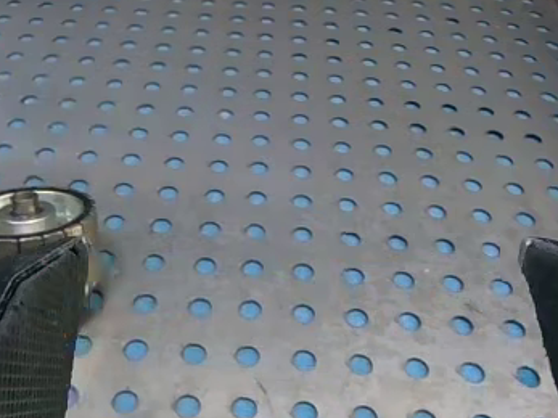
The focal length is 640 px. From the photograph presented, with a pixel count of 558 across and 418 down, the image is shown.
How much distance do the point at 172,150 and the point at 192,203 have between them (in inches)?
1.08

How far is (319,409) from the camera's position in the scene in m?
0.16

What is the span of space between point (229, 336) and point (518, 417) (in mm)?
77

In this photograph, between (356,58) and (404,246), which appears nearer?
(404,246)

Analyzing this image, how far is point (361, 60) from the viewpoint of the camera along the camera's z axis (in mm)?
280

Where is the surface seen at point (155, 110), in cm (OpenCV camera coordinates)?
(-4.8, -3.8, 24.0)

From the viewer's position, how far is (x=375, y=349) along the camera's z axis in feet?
0.57

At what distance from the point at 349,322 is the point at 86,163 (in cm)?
10.4

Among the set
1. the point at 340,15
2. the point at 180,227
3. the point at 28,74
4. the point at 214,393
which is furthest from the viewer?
the point at 340,15

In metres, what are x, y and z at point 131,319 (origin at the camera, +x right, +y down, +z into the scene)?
(-0.041, 0.030, 0.172)

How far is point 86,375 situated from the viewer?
15.7cm

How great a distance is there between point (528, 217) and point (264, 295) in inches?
3.85

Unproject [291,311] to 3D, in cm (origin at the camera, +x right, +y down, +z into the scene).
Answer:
(0.3, 2.9, 18.1)

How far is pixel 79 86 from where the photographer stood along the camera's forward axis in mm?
246

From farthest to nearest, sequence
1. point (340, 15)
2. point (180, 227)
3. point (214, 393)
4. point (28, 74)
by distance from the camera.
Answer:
point (340, 15) > point (28, 74) > point (180, 227) > point (214, 393)

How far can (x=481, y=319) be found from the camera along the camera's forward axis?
186 mm

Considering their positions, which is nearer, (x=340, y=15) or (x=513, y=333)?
(x=513, y=333)

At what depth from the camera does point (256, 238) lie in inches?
7.83

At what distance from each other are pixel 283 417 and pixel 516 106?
0.17 metres

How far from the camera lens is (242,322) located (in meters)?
0.18

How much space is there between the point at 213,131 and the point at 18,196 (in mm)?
86

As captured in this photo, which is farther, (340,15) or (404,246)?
(340,15)

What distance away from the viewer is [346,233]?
20.6cm
